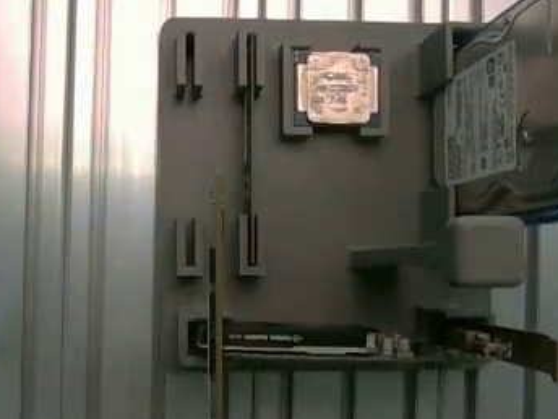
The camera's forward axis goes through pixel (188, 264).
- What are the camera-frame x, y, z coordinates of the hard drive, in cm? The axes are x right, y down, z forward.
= (15.6, -6.0, 27.9)
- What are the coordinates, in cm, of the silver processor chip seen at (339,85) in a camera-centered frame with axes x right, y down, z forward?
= (9.1, -10.7, 38.0)
